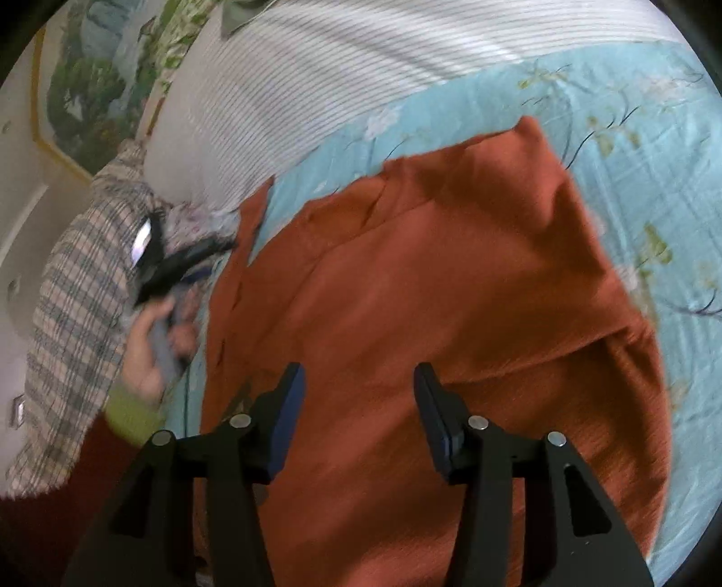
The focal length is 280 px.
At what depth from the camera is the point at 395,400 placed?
0.186 meters

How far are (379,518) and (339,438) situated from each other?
0.229ft

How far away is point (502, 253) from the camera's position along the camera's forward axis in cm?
17.2

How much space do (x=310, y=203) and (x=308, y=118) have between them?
0.564 feet

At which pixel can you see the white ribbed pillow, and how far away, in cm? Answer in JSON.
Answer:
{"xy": [293, 90], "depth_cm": 34.4}

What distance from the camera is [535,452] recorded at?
0.064m

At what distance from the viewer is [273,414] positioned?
8.3cm

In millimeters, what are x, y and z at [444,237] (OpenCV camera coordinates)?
(70, -48, 212)

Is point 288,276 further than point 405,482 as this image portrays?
Yes

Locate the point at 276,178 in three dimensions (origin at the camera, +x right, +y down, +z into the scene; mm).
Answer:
(-166, -248, 523)

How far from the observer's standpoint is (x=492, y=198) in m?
0.180

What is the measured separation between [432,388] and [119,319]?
78.2 cm

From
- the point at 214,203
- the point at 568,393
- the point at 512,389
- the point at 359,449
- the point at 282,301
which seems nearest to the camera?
the point at 568,393

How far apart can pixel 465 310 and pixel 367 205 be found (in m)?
0.174

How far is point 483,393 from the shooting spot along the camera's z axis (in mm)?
146

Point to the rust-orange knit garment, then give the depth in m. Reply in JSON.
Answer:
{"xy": [451, 294], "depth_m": 0.192}

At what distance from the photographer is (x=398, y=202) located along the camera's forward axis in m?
0.264

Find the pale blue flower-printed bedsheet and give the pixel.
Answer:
(632, 136)

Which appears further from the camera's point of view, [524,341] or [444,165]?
[444,165]

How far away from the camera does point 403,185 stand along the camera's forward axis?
0.265 meters
